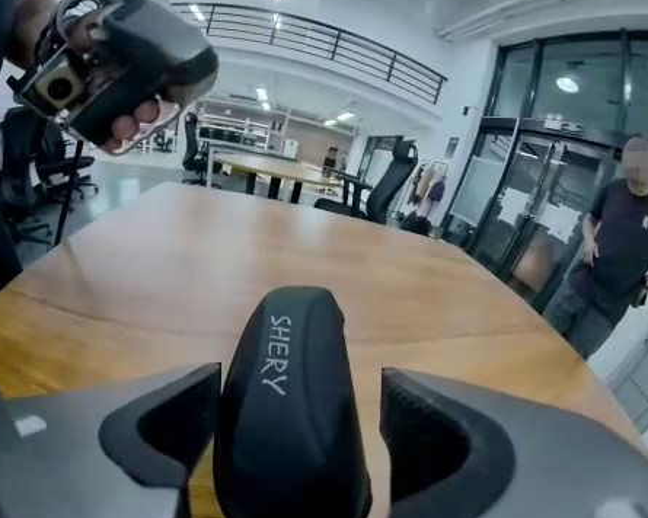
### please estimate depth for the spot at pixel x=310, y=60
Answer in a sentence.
I'd say 9.6 ft.

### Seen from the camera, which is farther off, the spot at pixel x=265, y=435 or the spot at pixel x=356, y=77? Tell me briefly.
Probably the spot at pixel x=356, y=77.

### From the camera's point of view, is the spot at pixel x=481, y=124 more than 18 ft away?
No.

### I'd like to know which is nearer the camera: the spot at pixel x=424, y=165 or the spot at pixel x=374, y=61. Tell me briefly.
The spot at pixel x=374, y=61, it seems.

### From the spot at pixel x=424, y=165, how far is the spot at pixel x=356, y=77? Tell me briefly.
Roughly 6.8 ft.

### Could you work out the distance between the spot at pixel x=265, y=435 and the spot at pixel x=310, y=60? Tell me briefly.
roughly 14.5 ft

